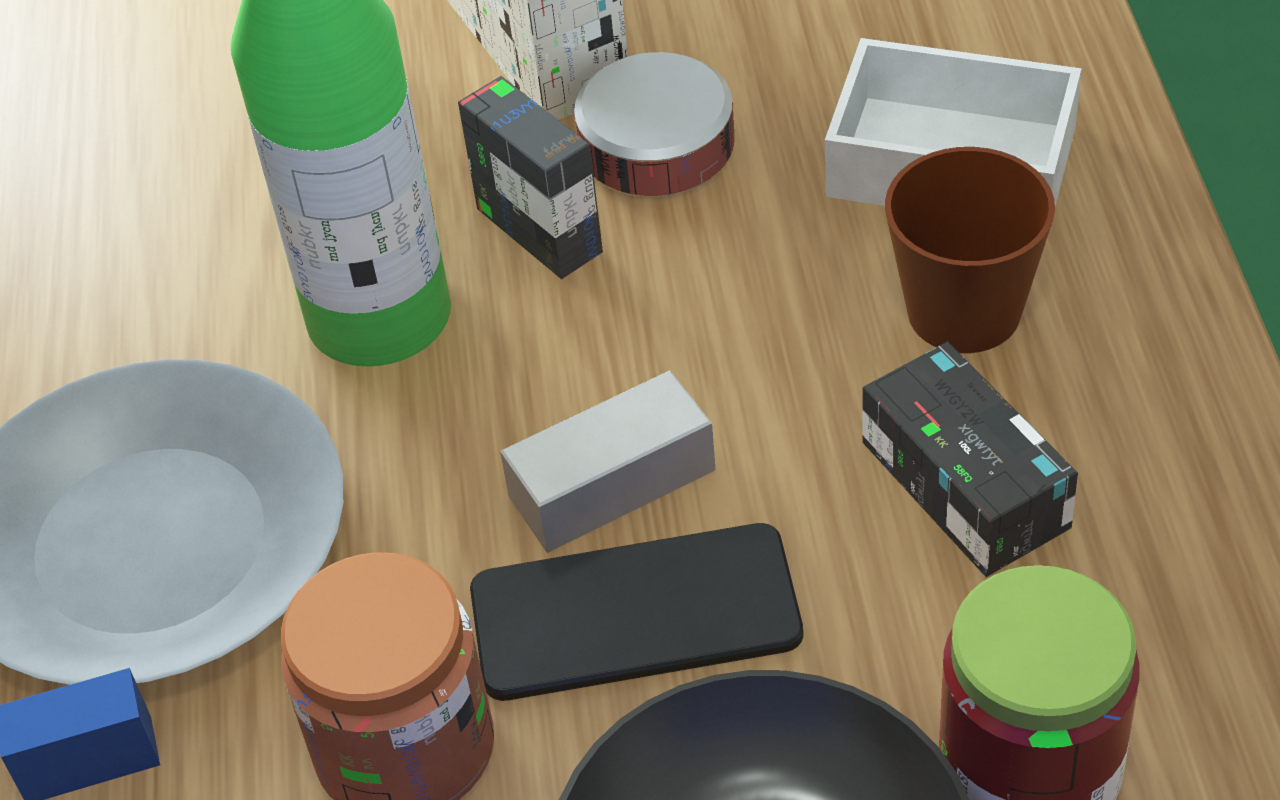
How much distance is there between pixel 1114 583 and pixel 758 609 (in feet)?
0.53

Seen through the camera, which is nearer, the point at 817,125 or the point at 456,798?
the point at 456,798

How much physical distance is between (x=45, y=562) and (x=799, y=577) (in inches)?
14.11

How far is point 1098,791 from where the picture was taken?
934 mm

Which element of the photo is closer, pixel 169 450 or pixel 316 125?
pixel 316 125

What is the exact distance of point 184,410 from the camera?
3.718 ft

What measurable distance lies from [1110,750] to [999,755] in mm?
46

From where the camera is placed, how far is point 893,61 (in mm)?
1232

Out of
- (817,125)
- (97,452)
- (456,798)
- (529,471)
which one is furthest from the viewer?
(817,125)

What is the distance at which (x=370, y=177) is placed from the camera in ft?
3.50

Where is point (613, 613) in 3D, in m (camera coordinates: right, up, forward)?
(-0.012, -0.097, 1.039)

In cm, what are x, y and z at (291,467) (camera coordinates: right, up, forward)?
(-16.8, -3.3, 110.3)

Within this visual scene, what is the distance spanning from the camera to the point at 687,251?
1.20 m

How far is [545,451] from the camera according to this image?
1.07 meters

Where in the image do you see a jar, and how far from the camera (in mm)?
(1039, 688), 890 mm

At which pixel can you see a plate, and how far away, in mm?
(158, 518), 1100 mm

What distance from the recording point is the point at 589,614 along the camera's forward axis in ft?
3.41

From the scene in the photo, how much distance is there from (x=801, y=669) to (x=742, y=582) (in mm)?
51

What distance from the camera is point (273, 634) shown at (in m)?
1.06
